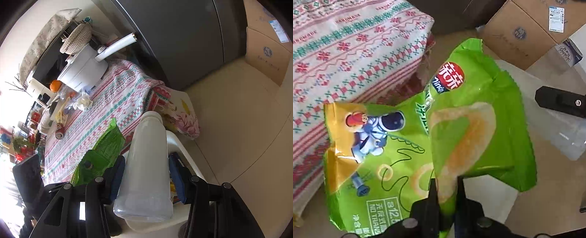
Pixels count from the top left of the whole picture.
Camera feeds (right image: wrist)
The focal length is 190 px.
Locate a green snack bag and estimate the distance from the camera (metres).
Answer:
(423, 140), 0.138 metres

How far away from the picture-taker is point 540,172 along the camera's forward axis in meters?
0.720

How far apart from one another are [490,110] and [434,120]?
2.9 cm

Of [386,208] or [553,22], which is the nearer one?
[386,208]

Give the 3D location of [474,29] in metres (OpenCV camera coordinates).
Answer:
(0.193, -0.513, 1.009)

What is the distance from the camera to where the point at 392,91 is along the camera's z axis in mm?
217

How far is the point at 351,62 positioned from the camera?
0.621ft

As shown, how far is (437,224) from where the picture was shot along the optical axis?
0.242 feet

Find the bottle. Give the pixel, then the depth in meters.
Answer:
(576, 140), 0.137 meters

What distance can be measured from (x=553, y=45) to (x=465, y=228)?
0.983 metres

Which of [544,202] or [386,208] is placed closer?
[386,208]

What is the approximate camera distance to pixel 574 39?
5.655ft

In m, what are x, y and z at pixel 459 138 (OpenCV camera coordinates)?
(0.010, 0.009, 0.094)

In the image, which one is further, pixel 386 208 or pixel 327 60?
pixel 327 60

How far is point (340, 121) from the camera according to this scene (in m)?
0.134

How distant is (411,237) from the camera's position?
0.068 m

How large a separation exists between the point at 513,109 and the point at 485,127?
0.059 ft

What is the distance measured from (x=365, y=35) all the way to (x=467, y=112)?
0.190 m

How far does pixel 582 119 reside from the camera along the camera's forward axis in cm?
13.1
